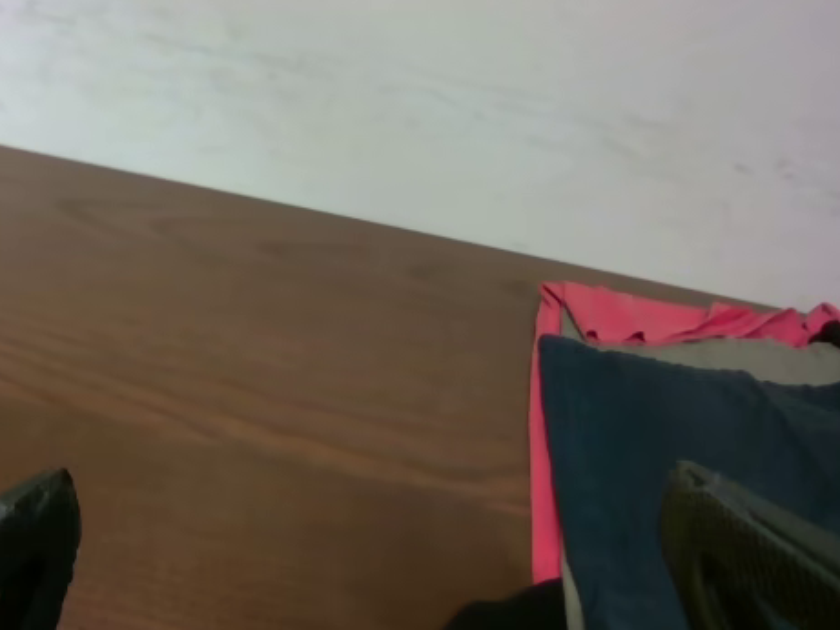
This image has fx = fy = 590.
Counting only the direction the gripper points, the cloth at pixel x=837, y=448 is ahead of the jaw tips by 227 mm.
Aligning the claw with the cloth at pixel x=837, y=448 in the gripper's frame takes 296 mm to the right and 167 mm down.
